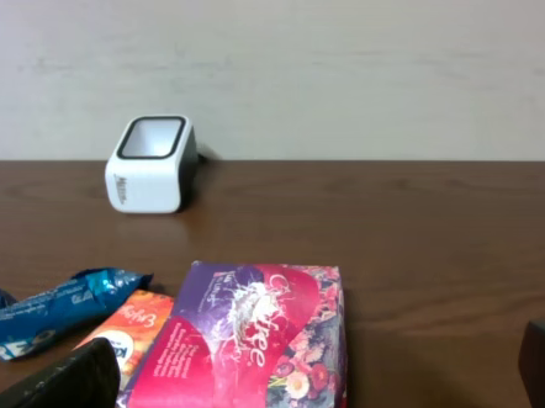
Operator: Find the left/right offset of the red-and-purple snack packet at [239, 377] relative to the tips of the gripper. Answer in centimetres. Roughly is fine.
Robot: Left: 4 cm
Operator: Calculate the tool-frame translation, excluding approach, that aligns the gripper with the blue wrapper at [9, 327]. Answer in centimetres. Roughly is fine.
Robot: Left: 21 cm, down: 11 cm
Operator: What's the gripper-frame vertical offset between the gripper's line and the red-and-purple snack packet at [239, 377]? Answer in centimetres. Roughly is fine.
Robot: Down: 10 cm
